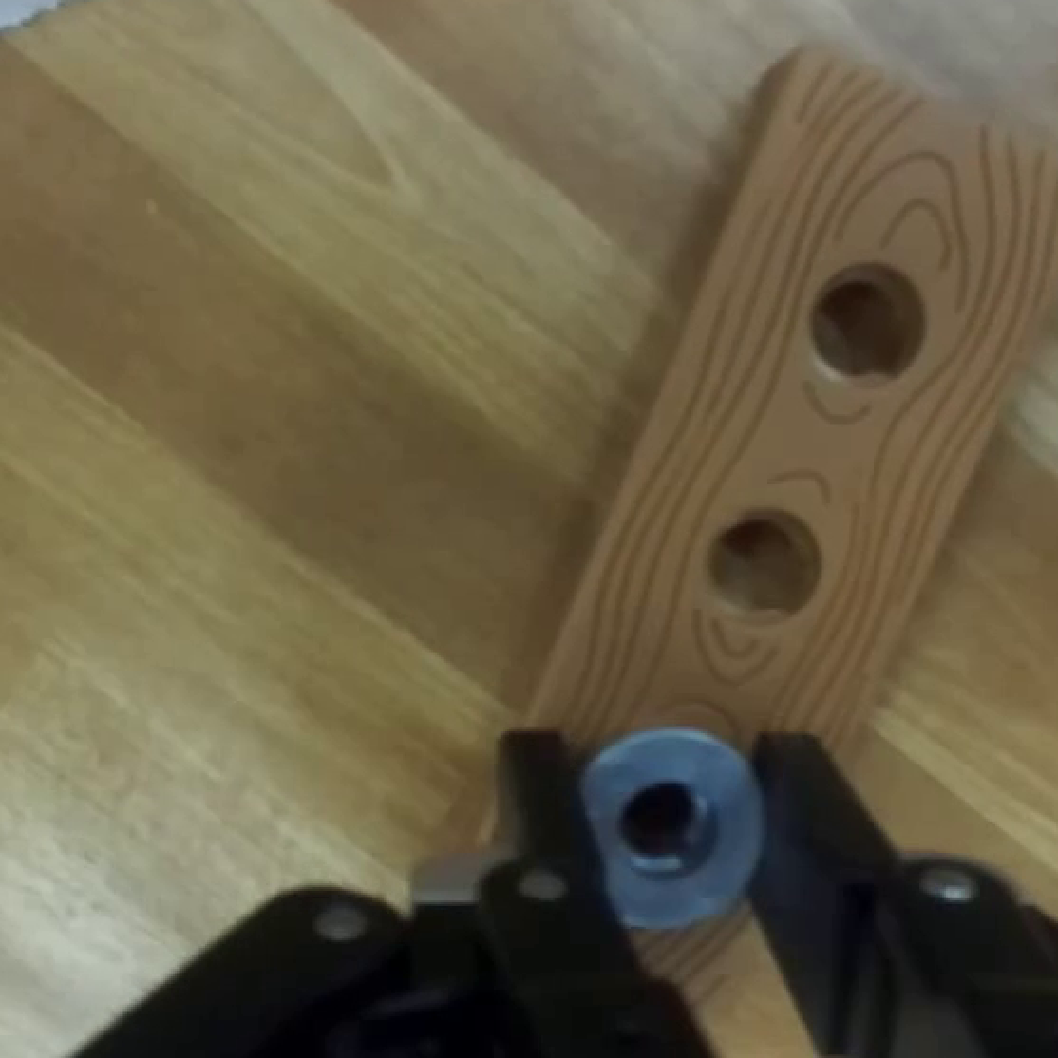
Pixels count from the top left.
From this view, does the wooden block at x=815, y=447 appear wider than 0.02 metres? (yes/no) Yes.
Tell me the move, in the camera's own directions (left/right, up/down, forward/back), that brings the wooden block at x=815, y=447 to where the nut at x=703, y=891 is. 0.014 metres to the left, 0.055 metres down and 0.000 metres back.
